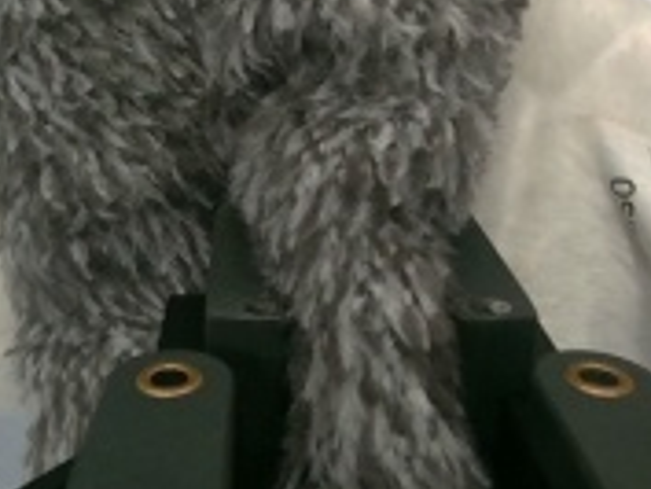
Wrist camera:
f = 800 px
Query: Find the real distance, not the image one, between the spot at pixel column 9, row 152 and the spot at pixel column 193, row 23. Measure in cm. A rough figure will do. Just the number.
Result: 3
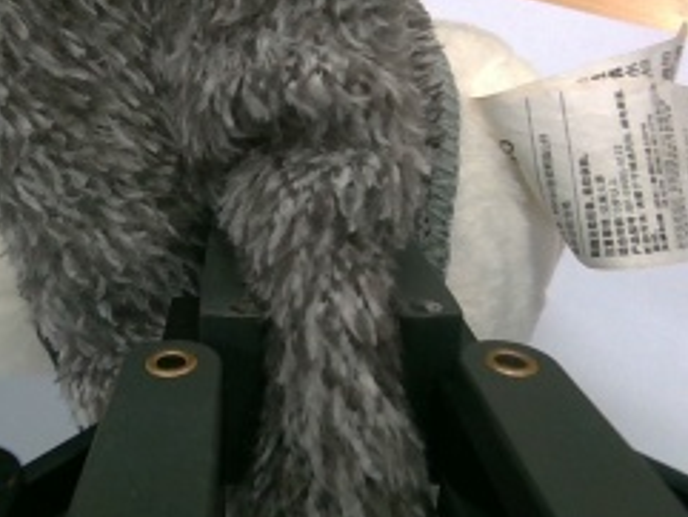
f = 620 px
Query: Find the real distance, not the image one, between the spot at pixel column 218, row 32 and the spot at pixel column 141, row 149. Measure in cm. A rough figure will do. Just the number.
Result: 2
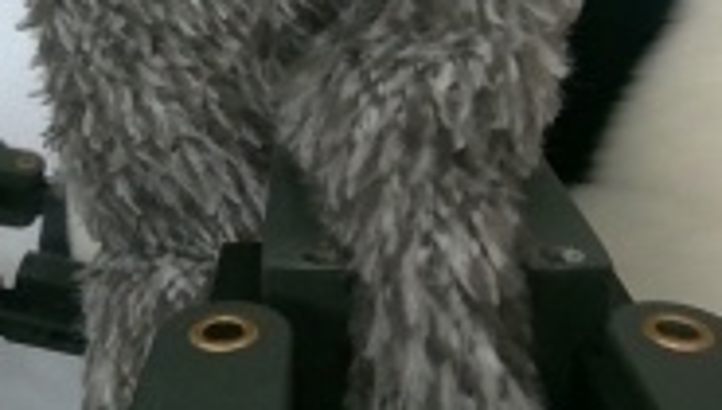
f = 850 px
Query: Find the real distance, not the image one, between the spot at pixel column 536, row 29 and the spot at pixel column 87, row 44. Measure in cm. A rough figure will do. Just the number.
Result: 5
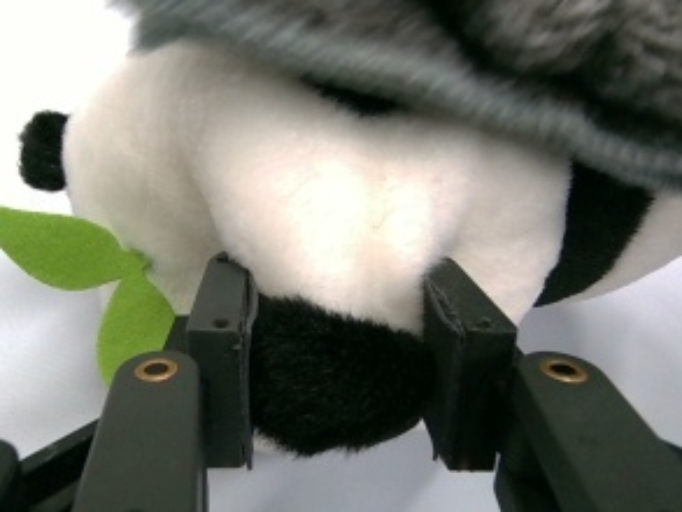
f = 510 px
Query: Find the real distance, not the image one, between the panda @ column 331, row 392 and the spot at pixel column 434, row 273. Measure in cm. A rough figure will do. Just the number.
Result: 3
